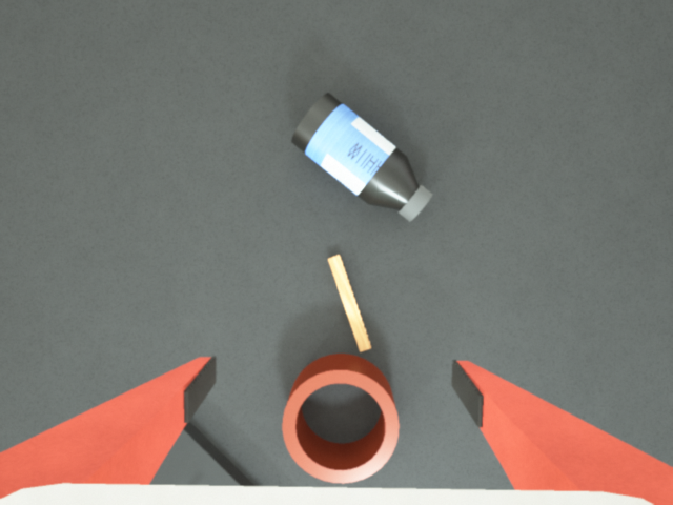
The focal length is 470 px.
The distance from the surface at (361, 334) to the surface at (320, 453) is 11.1cm.
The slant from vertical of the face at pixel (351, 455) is 0 degrees.
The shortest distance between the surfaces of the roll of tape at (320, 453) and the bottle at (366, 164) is 13.3cm.
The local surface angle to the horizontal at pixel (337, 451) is 90 degrees.
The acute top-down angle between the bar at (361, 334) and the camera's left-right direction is 71 degrees.
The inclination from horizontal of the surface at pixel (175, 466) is 0 degrees.
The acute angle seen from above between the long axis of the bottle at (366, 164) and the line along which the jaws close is 38 degrees.
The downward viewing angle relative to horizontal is 85 degrees.
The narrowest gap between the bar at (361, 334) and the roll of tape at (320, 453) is 0.7cm.
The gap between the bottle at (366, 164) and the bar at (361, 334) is 5.3cm.
